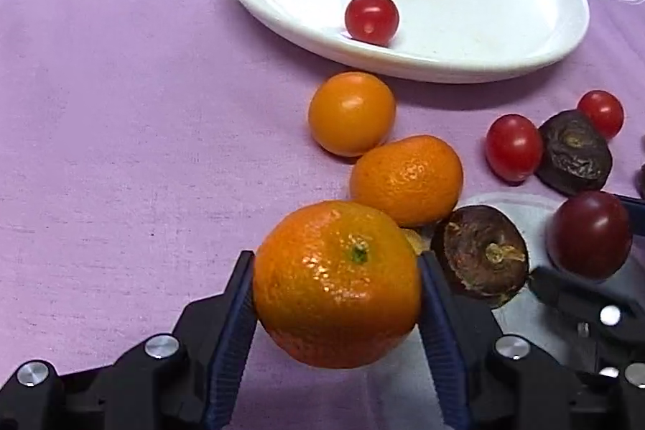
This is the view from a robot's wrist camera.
The small orange at pixel 335,270, as compared with the white oval plate at pixel 499,11, is found further to the left in the image.
Looking at the image, the small orange at pixel 335,270 is positioned relative to the white oval plate at pixel 499,11 in this vertical direction: down.
depth from camera, the white oval plate at pixel 499,11 vs the small orange at pixel 335,270: farther
